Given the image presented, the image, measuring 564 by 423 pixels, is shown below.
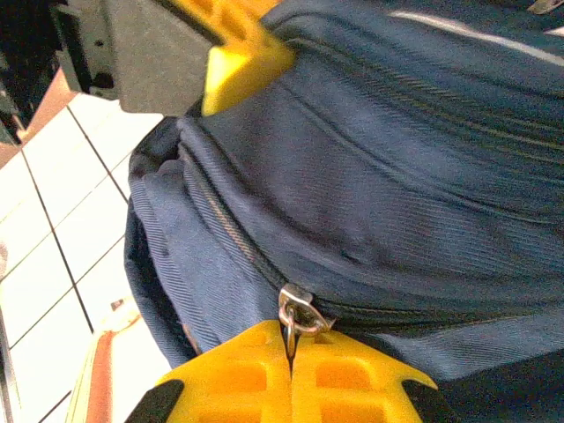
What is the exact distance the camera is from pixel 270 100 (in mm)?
119

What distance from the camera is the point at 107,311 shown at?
1.123 feet

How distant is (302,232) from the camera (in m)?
0.09

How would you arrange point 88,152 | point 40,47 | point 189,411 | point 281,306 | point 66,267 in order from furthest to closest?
1. point 88,152
2. point 66,267
3. point 40,47
4. point 281,306
5. point 189,411

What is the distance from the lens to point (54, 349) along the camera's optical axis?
35.0cm

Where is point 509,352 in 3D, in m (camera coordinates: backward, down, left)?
(-0.075, 0.030, -0.050)

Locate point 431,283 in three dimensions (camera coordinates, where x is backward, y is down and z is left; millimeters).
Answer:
(-76, 15, -33)

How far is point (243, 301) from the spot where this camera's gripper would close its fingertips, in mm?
17

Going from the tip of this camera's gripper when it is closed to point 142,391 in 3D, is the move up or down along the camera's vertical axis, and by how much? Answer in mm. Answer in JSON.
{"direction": "down", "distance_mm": 115}

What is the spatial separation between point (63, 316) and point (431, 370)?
0.40m

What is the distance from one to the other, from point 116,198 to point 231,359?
38.6 cm

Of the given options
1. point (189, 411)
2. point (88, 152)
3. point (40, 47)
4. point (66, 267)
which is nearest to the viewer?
point (189, 411)

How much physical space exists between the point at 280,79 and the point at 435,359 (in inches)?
3.94

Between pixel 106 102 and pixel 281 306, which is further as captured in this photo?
pixel 106 102

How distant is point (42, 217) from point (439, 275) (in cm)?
51.2

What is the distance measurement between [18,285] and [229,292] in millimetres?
439

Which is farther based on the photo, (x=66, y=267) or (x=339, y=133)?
(x=66, y=267)

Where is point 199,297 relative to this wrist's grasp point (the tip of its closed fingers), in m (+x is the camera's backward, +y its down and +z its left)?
(-0.018, -0.008, 0.028)

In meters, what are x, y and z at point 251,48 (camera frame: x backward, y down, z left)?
(-0.117, -0.057, 0.010)

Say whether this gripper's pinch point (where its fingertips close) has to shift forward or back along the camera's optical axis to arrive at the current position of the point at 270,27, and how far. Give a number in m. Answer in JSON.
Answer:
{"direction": "forward", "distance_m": 0.030}

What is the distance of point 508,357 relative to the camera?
7.5 cm

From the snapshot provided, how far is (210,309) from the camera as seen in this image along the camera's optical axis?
108 millimetres

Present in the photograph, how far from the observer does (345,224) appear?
0.288ft

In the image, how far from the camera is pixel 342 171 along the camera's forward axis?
95mm

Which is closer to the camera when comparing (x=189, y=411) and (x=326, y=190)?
(x=189, y=411)

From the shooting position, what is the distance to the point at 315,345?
0.252ft
